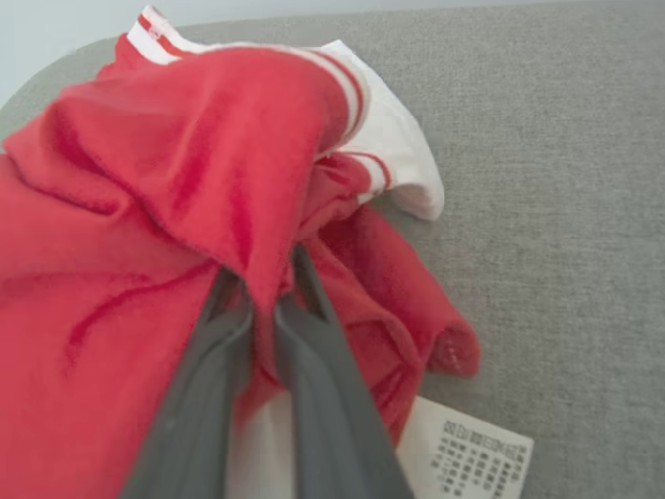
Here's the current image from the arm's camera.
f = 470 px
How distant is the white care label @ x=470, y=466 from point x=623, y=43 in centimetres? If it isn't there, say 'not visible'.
They're about 17.2 cm apart.

